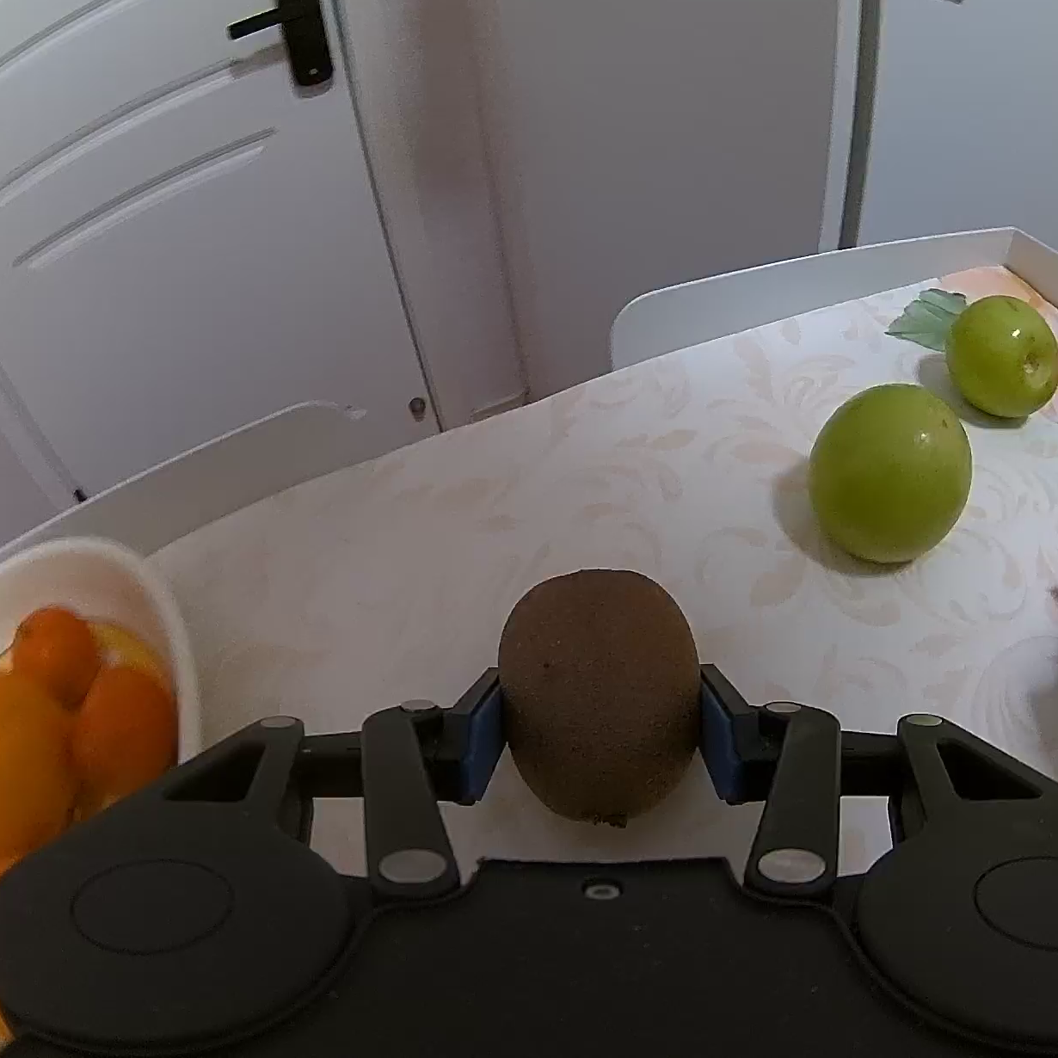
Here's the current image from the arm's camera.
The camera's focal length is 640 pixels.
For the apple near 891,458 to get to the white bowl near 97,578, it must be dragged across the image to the left.
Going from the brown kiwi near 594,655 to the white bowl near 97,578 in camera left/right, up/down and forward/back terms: 17.9 cm left, 0.9 cm up and 4.6 cm forward.
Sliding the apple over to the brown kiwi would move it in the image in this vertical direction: down.
